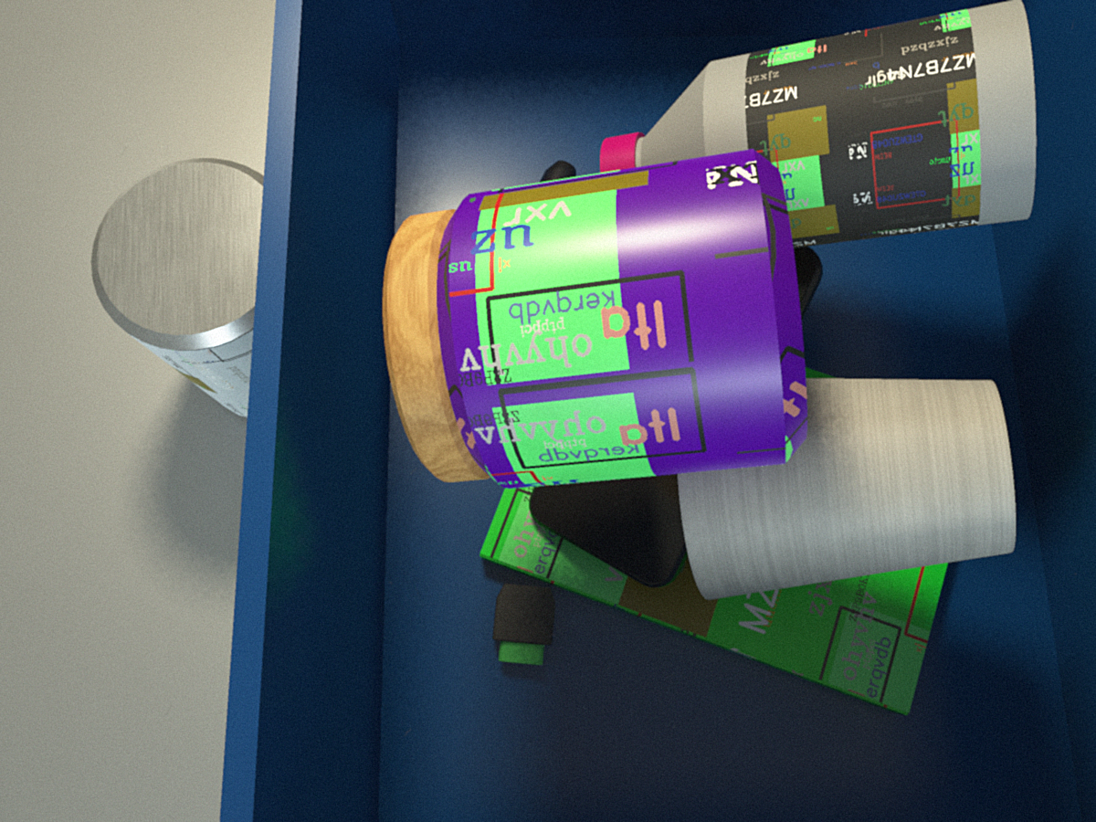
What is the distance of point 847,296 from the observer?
434mm

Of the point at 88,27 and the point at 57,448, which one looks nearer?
the point at 57,448

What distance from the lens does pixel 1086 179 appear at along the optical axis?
14.33 inches

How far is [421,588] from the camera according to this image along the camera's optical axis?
401 mm

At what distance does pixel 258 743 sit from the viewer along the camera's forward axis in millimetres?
229

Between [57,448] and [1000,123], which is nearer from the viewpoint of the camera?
[1000,123]

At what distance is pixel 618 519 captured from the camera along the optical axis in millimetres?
372

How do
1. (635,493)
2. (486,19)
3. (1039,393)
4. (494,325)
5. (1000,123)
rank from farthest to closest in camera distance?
(486,19) → (1039,393) → (635,493) → (1000,123) → (494,325)

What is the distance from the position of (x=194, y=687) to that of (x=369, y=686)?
8.6 centimetres

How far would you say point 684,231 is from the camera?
22.2 cm

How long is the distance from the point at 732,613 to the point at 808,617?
0.102 feet

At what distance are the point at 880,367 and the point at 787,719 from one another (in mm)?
162

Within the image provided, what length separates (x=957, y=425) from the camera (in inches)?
10.72

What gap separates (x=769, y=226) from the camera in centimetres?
21.8

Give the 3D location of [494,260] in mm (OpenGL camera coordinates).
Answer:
(-13, 37, -231)

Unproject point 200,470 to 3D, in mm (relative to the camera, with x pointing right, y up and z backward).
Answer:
(-156, -27, -419)

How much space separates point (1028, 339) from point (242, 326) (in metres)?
0.330
